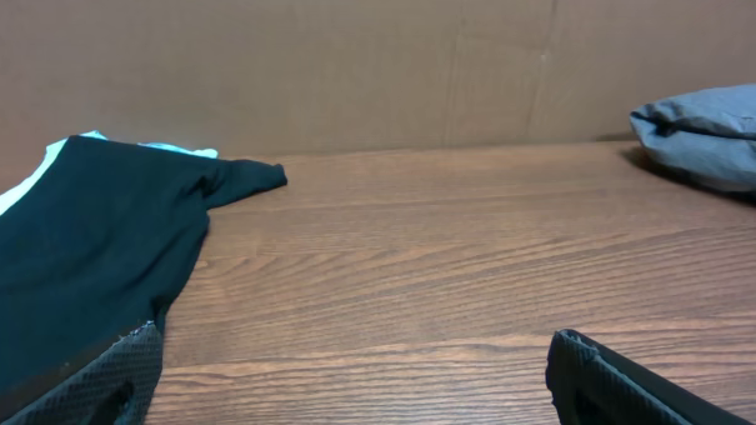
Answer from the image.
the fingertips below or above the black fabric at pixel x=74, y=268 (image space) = below
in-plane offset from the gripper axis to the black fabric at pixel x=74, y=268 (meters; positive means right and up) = -0.248, -0.136
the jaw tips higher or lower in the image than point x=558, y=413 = higher
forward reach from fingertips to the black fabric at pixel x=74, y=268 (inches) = 8.6
